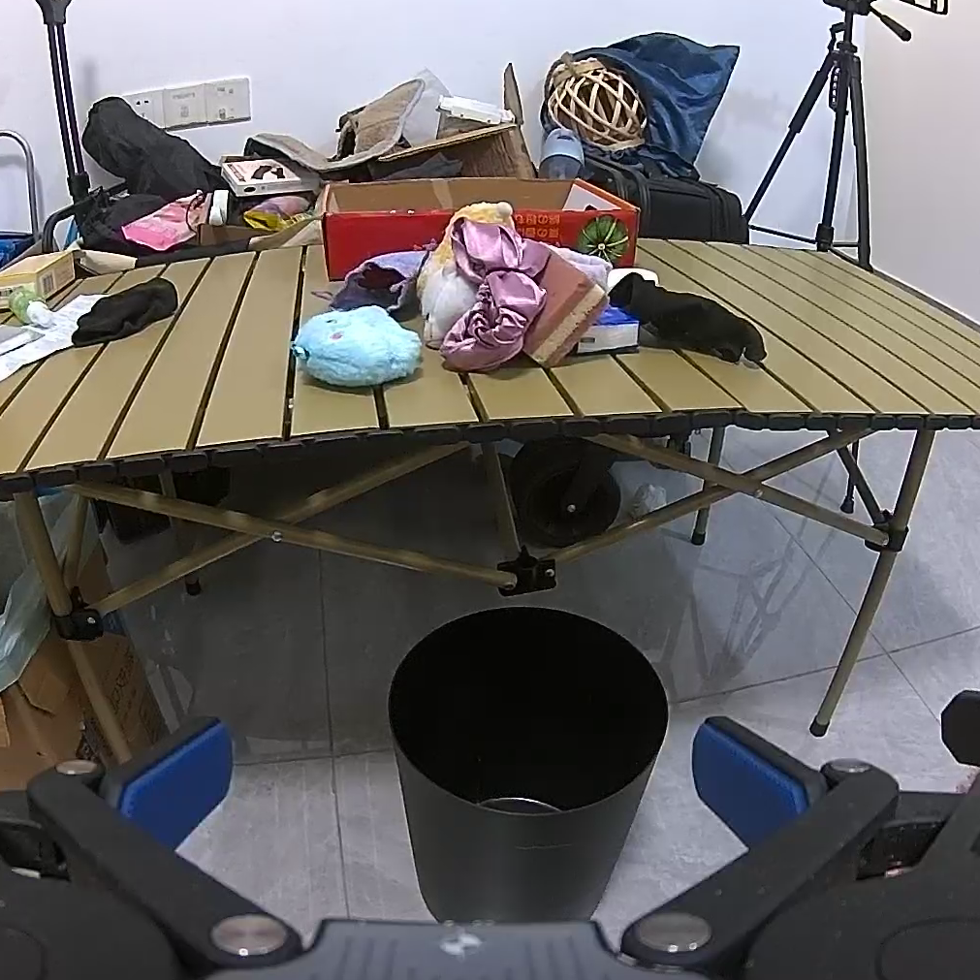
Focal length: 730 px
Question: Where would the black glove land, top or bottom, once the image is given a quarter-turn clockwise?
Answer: bottom

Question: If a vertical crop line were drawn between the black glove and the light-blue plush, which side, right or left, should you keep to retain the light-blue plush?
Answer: left

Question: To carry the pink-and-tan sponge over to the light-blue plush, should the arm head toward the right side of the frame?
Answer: no

